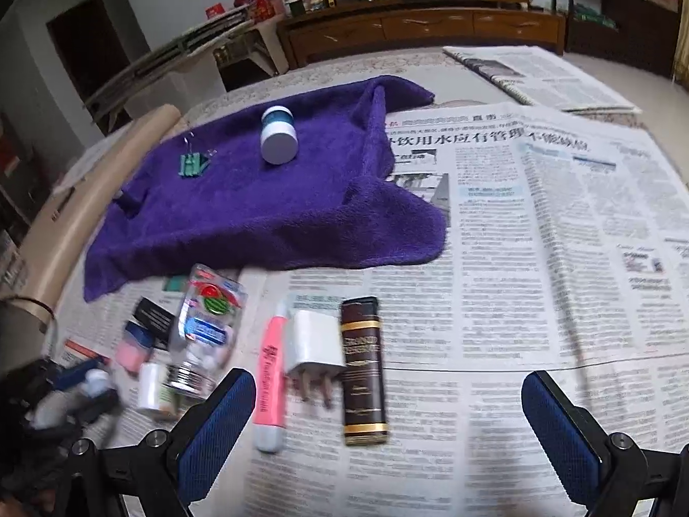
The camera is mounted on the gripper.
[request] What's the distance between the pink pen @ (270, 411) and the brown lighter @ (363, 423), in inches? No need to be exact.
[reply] Around 2 in.
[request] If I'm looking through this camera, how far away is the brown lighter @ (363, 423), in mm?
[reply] The camera is 139 mm from the brown lighter @ (363, 423).
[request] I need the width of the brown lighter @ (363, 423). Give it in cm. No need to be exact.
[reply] 2 cm
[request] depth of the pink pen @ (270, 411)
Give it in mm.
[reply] Close to 146 mm.
